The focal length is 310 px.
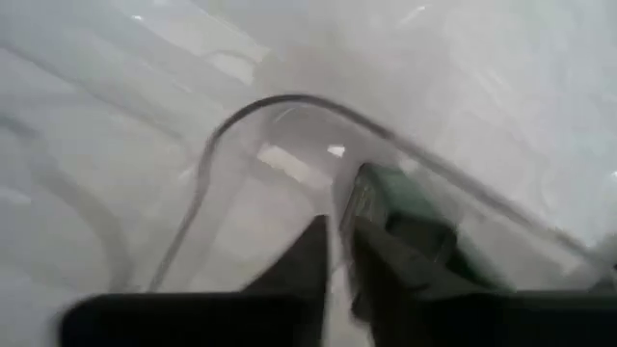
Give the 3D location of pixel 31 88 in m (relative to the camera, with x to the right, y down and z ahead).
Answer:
(-0.175, -0.054, 0.193)

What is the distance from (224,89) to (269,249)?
0.116m

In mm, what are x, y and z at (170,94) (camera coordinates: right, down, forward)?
(-89, -50, 195)

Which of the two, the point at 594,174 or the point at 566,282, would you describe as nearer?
the point at 594,174

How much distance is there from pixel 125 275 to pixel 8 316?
4.23 inches

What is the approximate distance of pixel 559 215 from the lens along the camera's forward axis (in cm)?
22.4

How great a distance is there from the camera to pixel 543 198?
219 millimetres

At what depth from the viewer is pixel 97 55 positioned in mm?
187

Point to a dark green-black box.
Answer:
(405, 222)

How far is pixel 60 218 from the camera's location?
0.726ft

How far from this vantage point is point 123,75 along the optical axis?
0.191 m

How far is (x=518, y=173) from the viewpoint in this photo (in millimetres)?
213

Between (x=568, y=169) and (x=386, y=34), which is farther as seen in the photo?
(x=568, y=169)

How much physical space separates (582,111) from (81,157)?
1.086 ft

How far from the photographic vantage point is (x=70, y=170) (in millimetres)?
210

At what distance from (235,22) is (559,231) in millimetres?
266

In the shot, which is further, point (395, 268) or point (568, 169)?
point (568, 169)

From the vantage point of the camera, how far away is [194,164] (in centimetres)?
20.9
